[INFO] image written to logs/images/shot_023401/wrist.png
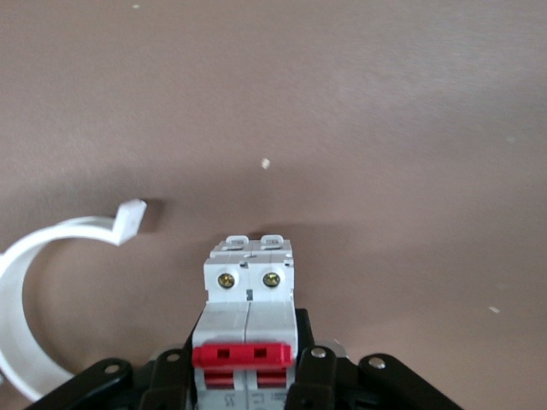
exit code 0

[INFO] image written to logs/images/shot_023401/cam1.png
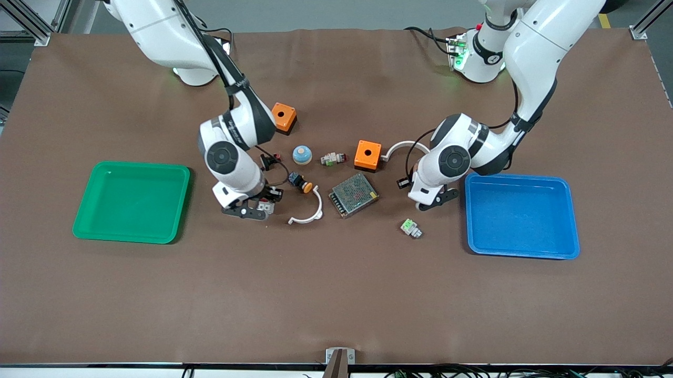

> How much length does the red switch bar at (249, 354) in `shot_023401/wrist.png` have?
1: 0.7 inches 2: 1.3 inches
2
